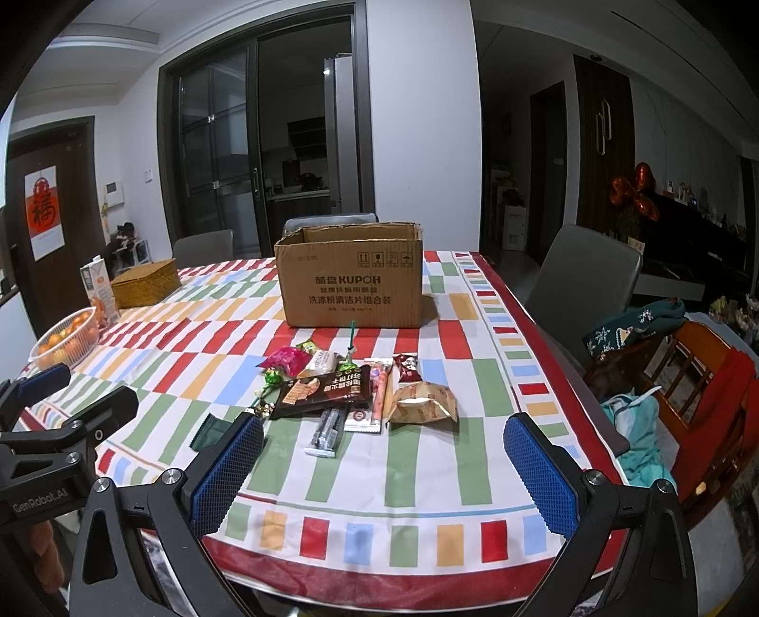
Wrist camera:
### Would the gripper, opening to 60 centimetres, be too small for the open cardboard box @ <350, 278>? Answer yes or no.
no

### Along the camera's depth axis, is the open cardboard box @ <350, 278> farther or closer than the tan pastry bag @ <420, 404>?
farther

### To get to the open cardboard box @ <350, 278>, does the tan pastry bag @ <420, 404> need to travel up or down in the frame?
up

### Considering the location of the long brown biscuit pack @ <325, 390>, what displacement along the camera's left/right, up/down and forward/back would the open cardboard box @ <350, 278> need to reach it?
left 1.4 centimetres, down 14.7 centimetres, back 12.3 centimetres

